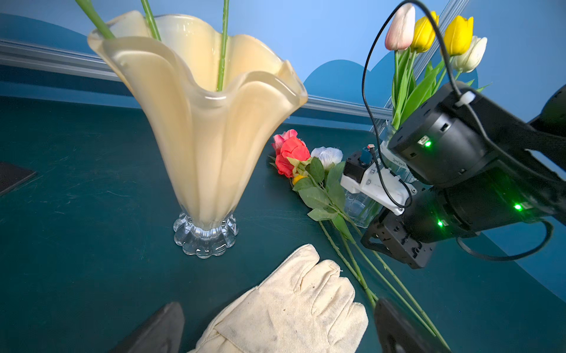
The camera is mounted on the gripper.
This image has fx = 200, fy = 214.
Input: How far is the green stem at pixel (99, 23) displaced sideways from the gripper fingers?
Output: left: 3.9 inches
Input: Give the end-effector-frame move to the glove, all three parts.
Output: right: 0.9 inches, then down: 6.1 inches, then forward: 3.7 inches
Input: From the fingertips, how far forward (along the gripper axis) is the green stem at pixel (99, 23)?
Output: ~2.9 inches
Input: vertical distance from gripper axis to the green stem at pixel (99, 23) (gripper frame)?
Output: up: 4.5 inches
